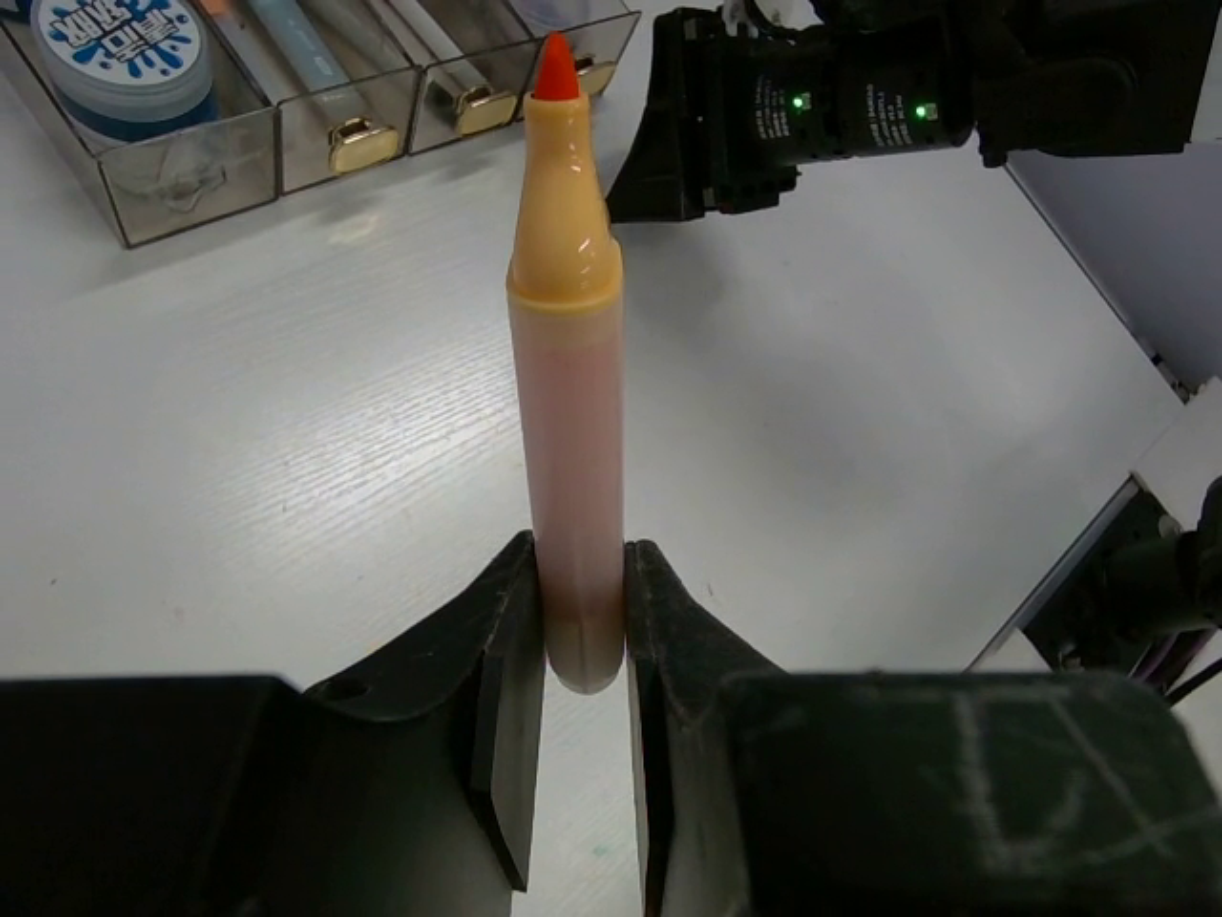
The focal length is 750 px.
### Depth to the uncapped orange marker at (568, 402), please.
It's about 9.1 cm away.

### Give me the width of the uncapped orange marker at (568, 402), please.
About 1.3 cm across.

